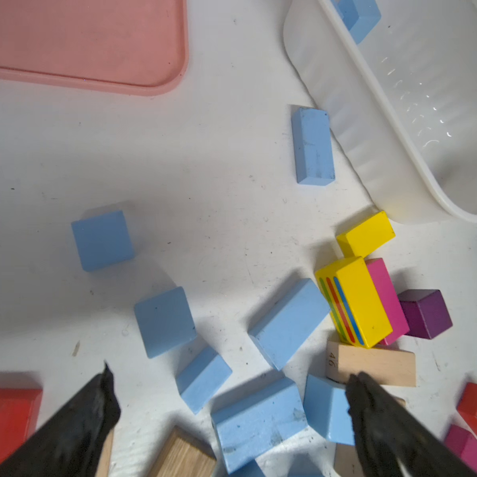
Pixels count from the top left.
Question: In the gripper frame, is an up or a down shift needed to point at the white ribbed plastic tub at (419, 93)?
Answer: Go up.

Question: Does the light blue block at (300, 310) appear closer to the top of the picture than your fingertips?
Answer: Yes.

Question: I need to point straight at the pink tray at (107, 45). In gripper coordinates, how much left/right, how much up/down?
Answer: In gripper coordinates, pointing the fingers straight at the pink tray at (107, 45) calls for a shift of 9.1 cm to the left and 11.5 cm up.

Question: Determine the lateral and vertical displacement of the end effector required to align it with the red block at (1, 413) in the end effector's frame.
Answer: The in-plane displacement from the gripper axis to the red block at (1, 413) amounts to 11.6 cm to the left and 5.0 cm down.

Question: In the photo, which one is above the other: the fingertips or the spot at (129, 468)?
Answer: The fingertips appear above the spot at (129, 468) in the photo.

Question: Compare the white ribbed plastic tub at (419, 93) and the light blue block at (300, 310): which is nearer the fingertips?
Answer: It's the light blue block that's closer.

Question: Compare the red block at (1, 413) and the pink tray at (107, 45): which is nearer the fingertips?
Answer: It's the red block that's closer.

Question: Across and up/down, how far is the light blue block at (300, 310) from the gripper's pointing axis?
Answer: The gripper should go 5.2 cm to the right and 4.7 cm down.

